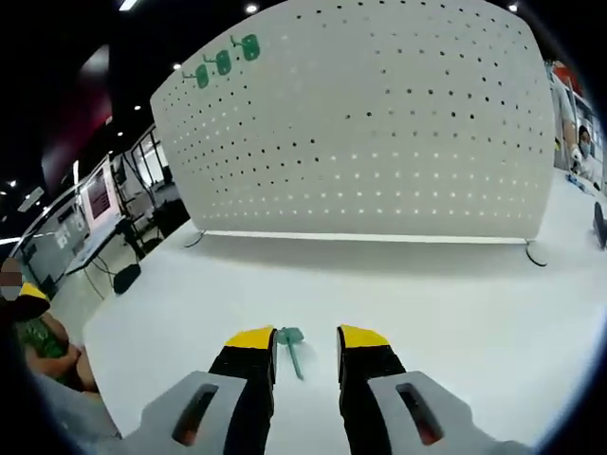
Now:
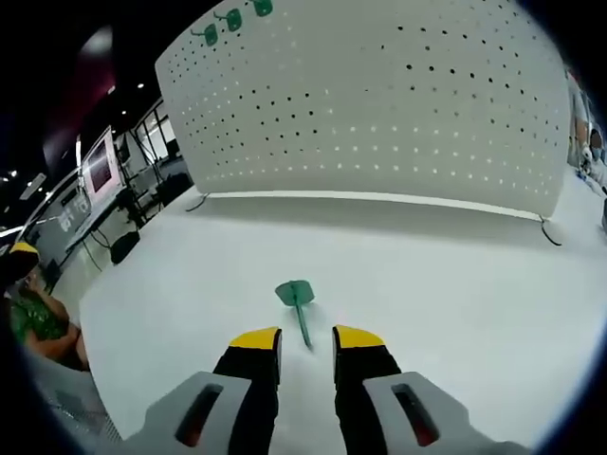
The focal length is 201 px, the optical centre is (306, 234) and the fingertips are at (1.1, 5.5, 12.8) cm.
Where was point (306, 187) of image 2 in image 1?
[298, 229]
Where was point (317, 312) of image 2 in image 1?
[308, 350]
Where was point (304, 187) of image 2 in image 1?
[296, 229]
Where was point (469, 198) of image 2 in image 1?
[454, 232]
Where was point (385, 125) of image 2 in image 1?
[371, 167]
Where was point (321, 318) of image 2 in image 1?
[310, 353]
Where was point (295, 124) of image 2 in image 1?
[286, 168]
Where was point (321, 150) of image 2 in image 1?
[312, 195]
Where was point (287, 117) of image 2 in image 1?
[278, 161]
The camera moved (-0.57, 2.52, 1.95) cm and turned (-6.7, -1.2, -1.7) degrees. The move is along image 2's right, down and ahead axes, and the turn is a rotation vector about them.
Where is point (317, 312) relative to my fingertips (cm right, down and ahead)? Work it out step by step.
In image 1: (308, 350)
Lens distortion: too large to triangulate
Depth ~ 15.4 cm
Right of the camera ~ 0.9 cm
Down from the camera ~ 6.3 cm
From the fingertips = (right, down, depth) - fingertips = (0.9, 6.3, 15.4) - (1.1, 5.5, 12.8) = (-0.2, 0.8, 2.6) cm
Between the fingers? no
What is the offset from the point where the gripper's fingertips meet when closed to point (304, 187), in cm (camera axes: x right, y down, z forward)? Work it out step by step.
In image 1: (296, 229)
Lens distortion: too large to triangulate
Depth ~ 30.2 cm
Right of the camera ~ -0.3 cm
Down from the camera ~ -7.3 cm
From the fingertips = (right, down, depth) - fingertips = (-0.3, -7.3, 30.2) - (1.1, 5.5, 12.8) = (-1.4, -12.8, 17.4) cm
Between the fingers? no
